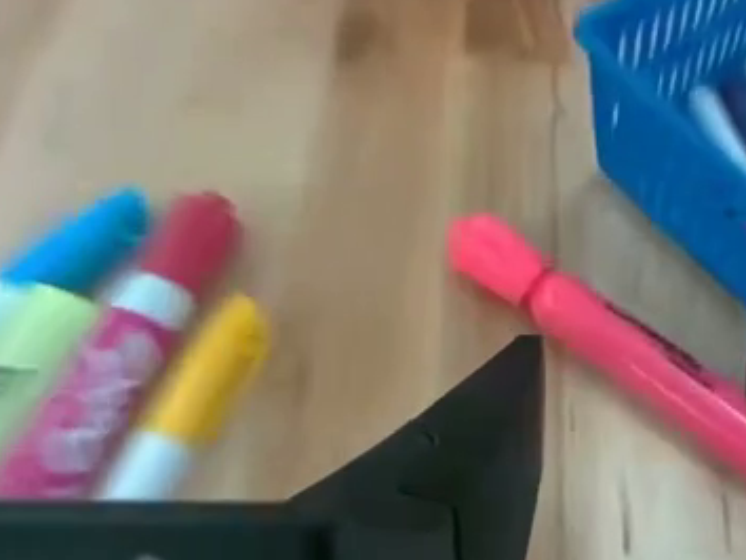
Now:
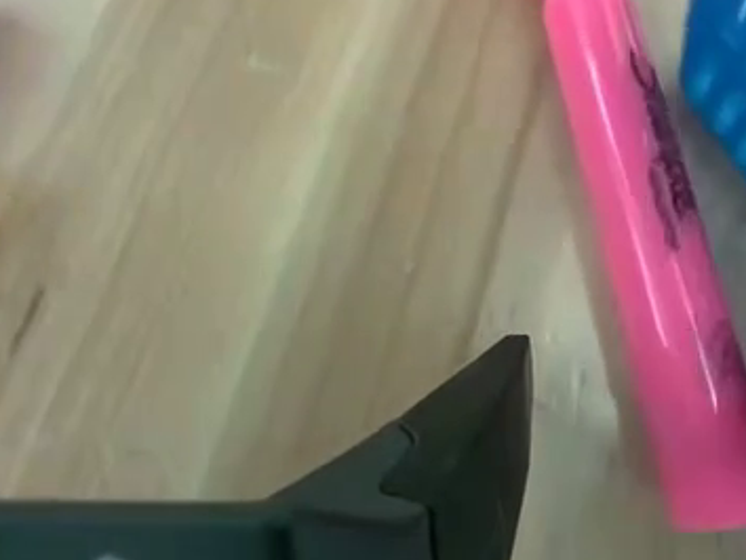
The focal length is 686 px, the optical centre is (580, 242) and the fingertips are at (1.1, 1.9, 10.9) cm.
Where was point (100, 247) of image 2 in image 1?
[328, 345]
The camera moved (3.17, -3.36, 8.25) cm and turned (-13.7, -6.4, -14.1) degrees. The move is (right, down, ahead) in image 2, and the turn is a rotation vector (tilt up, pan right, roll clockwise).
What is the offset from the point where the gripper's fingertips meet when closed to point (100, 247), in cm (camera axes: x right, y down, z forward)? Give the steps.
In image 1: (328, 345)
Lens distortion: small
Corrected for the turn = (328, 345) rotated by (13.7, 6.4, 14.1) degrees = (414, 128)
Shift in x = 414 - 100 = 314 px
Pixels from centre = 414 - 580 = -166 px
Depth = (focal length * move right - pixels from centre * move ahead) / shift = (686 * 3.17 - (-166) * 8.25) / 314 = (2174.62 - (-1369.5)) / 314 = 3544.12 / 314 = 11.3 cm
Right of the camera = (x - centre x) * depth / focal length = (100 - 580) * 11.3 / 686 = -7.9 cm
Down from the camera = (y - centre y) * depth / focal length = (247 - 242) * 11.3 / 686 = 0.1 cm
Offset = (right, down, depth) - fingertips = (-7.9, 0.1, 11.3) - (1.1, 1.9, 10.9) = (-9.0, -1.8, 0.4) cm
Between the fingers? no
